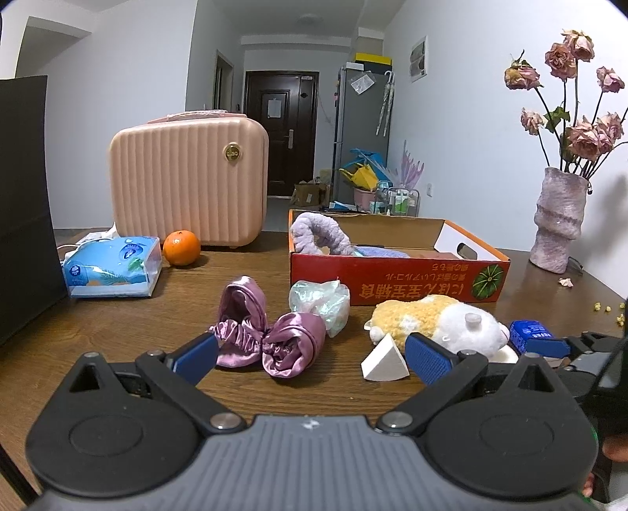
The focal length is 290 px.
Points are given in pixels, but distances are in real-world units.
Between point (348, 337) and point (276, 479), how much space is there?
0.896 ft

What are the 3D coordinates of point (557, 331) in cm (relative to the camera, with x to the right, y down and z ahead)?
(35.9, 9.9, 31.0)

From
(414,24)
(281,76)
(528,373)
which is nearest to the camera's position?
(528,373)

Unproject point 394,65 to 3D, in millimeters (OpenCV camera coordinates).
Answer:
(827, -2001, 2395)

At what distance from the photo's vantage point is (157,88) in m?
2.08

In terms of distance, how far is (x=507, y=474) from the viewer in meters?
0.04

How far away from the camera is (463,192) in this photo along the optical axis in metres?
1.37

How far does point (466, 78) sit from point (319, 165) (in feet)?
11.45

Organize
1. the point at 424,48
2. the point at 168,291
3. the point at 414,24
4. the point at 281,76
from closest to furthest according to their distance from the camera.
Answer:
1. the point at 168,291
2. the point at 424,48
3. the point at 414,24
4. the point at 281,76

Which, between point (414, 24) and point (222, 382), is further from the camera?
point (414, 24)

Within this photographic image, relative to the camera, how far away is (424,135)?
1850mm

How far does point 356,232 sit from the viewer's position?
561 millimetres

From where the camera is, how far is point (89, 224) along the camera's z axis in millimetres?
2557

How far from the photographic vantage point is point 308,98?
4093 millimetres

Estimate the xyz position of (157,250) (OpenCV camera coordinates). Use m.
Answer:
(-0.235, -0.020, 0.402)

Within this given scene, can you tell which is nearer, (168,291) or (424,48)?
(168,291)

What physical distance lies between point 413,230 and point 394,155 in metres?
2.31

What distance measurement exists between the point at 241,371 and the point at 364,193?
2480 millimetres

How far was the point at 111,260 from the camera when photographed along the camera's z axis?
1.069ft

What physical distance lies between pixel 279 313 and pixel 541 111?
1110 mm

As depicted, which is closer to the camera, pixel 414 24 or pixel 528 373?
pixel 528 373

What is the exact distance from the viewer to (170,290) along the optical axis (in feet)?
1.22

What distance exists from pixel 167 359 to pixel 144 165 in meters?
0.47
